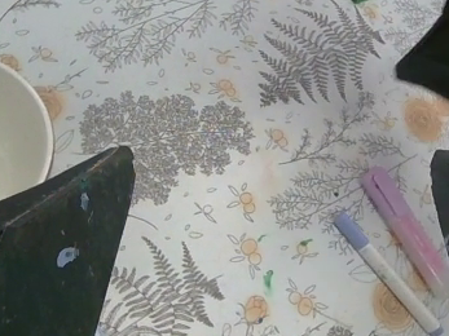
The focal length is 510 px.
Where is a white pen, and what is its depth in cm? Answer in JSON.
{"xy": [343, 221], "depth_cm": 40.9}
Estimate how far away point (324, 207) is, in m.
0.41
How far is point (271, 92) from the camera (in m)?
0.44
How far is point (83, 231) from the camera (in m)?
0.12
